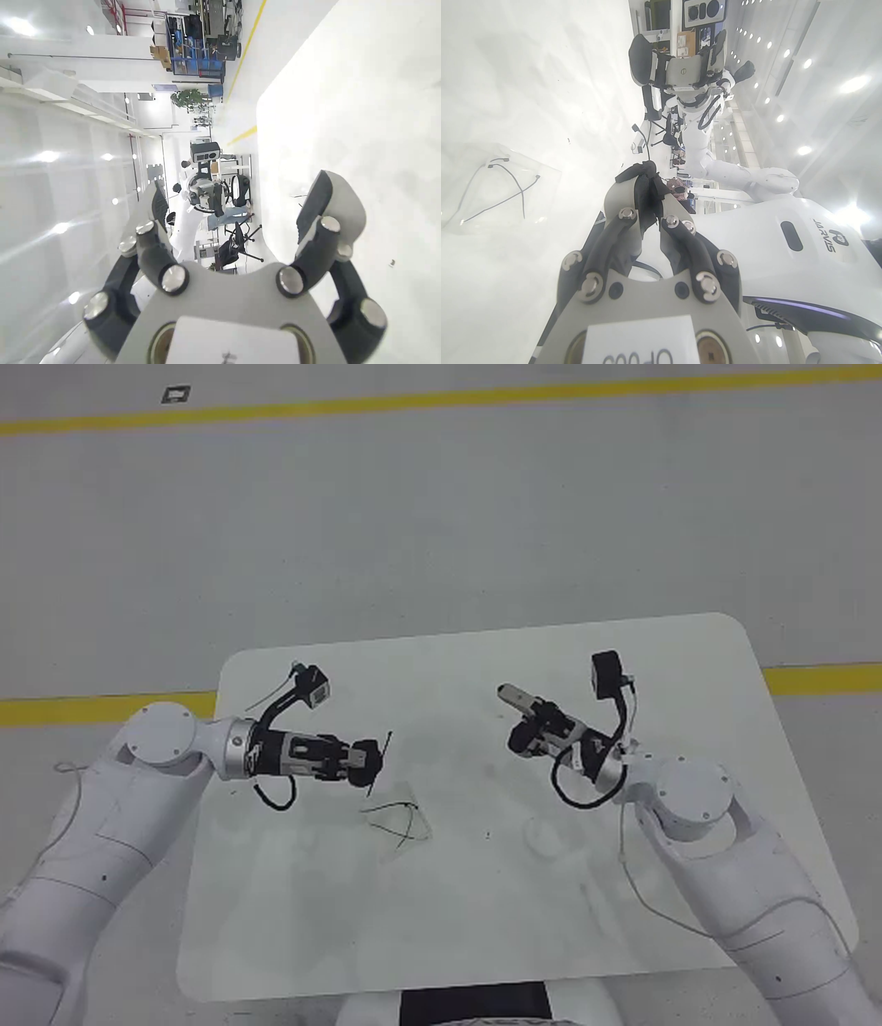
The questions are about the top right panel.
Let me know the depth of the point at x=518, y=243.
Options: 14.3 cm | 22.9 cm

22.9 cm

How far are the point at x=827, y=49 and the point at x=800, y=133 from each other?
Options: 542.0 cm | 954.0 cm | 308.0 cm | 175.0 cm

175.0 cm

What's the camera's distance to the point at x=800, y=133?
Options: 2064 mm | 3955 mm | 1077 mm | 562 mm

3955 mm

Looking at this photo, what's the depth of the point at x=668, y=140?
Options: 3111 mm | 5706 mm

3111 mm

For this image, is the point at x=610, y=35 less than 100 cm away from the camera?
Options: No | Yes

Yes

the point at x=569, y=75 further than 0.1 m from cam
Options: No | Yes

Yes

